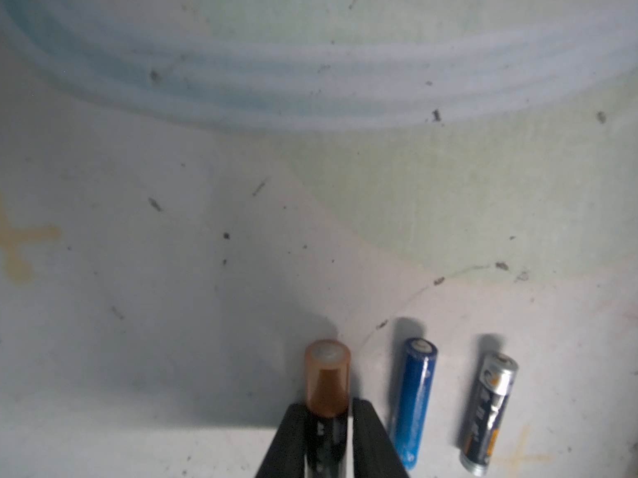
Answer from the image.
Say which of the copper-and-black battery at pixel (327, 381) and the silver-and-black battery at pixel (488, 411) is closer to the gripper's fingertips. the copper-and-black battery
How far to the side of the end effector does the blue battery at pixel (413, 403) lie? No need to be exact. 3 cm right
